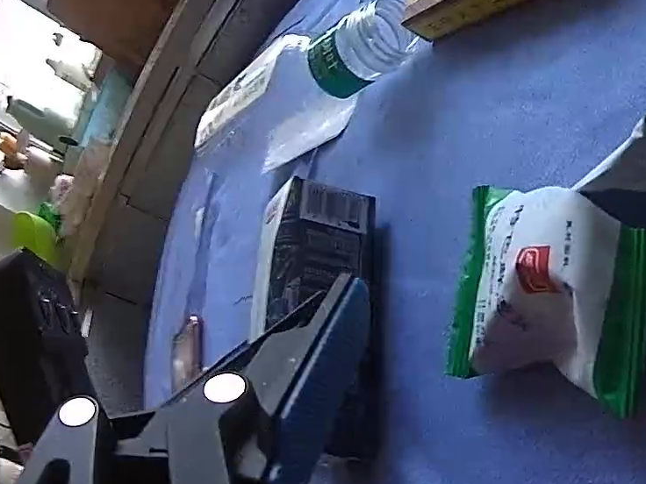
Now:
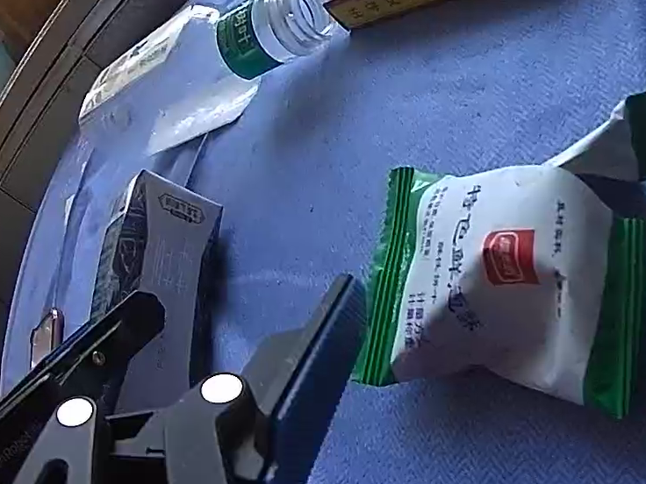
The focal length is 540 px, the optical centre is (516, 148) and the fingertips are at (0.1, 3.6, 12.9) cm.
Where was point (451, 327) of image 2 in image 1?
[506, 329]
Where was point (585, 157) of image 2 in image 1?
[611, 174]
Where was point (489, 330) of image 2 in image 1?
[538, 332]
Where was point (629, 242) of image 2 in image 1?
[638, 254]
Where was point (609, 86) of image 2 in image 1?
out of view
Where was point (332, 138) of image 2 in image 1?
[426, 153]
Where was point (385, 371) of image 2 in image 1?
[467, 365]
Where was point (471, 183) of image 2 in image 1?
[519, 202]
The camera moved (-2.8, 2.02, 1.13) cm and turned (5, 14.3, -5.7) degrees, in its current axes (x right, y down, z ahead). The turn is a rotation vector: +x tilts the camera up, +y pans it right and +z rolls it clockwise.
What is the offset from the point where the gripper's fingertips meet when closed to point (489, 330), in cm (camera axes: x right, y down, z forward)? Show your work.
Same point in image 1: (538, 332)
Lens distortion: small
Without the rotation = (538, 332) rotated by (-5, -14.3, 5.7) degrees = (378, 387)
Disparity in x = 378 − 489 = -111 px
Pixels from centre = 378 − 516 = -138 px
Depth = (focal length × move right − pixels from centre × move ahead) ÷ disparity = (540 × (-2.8) − (-138) × 1.13) ÷ (-111) = (-1512 − (-155.94)) ÷ (-111) = -1356.06 ÷ (-111) = 12.2 cm
Right of the camera ≈ -0.6 cm
Down from the camera ≈ 4.3 cm
From the fingertips = (right, down, depth) − fingertips = (-0.6, 4.3, 12.2) − (0.1, 3.6, 12.9) = (-0.7, 0.7, -0.7) cm
Would closing now pinch that exact spot? yes
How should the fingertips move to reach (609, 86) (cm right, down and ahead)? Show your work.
Same point in image 1: out of view, so can't triangulate
Depth ≈ 17.5 cm
Right of the camera = (x − centre x) × depth ÷ focal length = (609 − 516) × 17.5 ÷ 540 = 3.0 cm
Down from the camera = (y − centre y) × depth ÷ focal length = (86 − 148) × 17.5 ÷ 540 = -2.0 cm
From the fingertips = (right, down, depth) − fingertips = (3.0, -2.0, 17.5) − (0.1, 3.6, 12.9) = (2.9, -5.6, 4.6) cm
Would closing now pinch that exact spot? no
